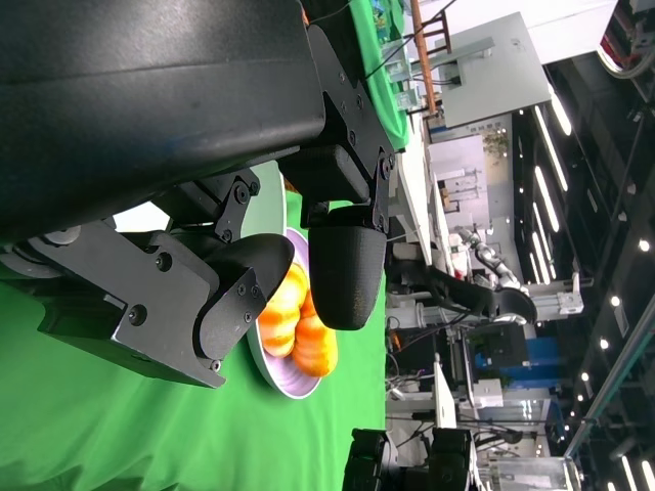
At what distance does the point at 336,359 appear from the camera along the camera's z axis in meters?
0.472

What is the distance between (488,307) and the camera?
2.061 meters

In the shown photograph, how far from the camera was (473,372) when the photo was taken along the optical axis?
144.36 inches

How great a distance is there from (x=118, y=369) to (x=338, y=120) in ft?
0.780

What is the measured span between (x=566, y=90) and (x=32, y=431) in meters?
6.282

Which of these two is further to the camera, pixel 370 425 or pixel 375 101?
pixel 375 101

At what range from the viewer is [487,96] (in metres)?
1.410

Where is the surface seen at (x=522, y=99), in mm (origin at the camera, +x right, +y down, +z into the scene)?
(631, -491, 1336)

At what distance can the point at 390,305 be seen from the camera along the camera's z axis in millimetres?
3076

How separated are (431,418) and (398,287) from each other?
0.733m

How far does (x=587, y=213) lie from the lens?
18.013ft

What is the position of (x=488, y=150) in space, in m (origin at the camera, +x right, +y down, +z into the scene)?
(2.185, -1.348, 5.671)

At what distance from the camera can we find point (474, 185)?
5.853 m

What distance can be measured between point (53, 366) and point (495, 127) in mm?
6074

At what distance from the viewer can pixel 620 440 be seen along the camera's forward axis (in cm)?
526.7

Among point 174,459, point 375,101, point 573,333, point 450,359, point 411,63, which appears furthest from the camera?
point 573,333

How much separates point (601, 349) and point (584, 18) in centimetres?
496.1

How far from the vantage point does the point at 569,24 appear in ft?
6.706

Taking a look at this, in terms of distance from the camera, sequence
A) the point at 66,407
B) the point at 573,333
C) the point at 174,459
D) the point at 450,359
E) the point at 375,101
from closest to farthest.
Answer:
the point at 66,407 → the point at 174,459 → the point at 375,101 → the point at 450,359 → the point at 573,333

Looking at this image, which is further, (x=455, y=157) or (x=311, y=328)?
(x=455, y=157)

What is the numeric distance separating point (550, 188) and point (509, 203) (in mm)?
560

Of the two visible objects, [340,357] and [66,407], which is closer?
[66,407]

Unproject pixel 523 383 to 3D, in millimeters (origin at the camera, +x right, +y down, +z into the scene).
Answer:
(2734, 1981, 5765)
